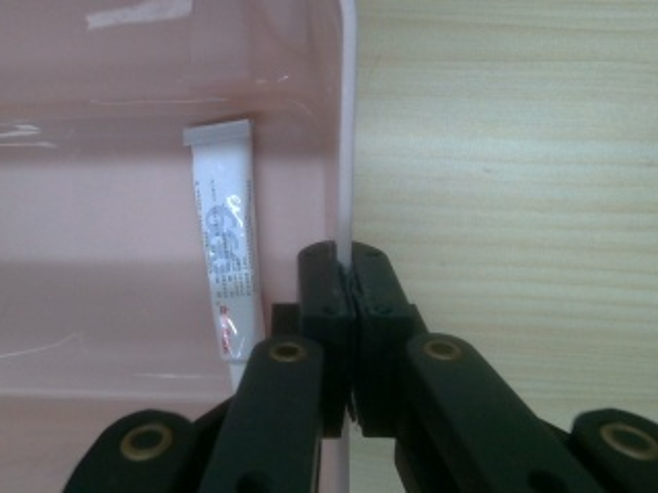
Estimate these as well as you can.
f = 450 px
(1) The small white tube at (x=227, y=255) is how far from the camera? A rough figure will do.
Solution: Approximately 0.20 m.
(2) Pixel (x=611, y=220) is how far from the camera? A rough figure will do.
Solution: Approximately 0.20 m.
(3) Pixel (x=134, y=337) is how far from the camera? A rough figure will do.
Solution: Approximately 0.21 m.
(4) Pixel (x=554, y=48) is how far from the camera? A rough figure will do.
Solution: Approximately 0.21 m.
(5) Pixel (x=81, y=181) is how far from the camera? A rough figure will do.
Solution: Approximately 0.21 m.
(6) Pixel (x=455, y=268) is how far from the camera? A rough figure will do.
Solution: Approximately 0.21 m.
